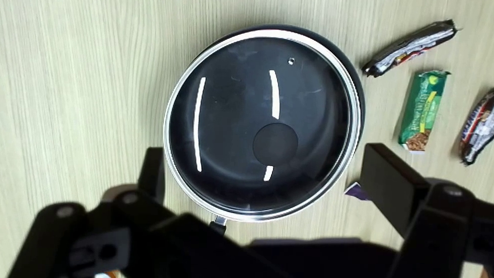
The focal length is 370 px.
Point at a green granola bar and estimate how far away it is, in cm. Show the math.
Position in the image: (429, 81)
Edges: (408, 150), (433, 70)
Apparent span = sqrt((433 - 408)^2 + (150 - 70)^2) = 84 px
Real span: about 12.7 cm
Distance = focal length * real span / apparent span = 370 * 12.7 / 84 = 55.9 cm
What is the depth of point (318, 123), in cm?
57.9
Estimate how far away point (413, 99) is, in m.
0.56
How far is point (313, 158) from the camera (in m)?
0.59
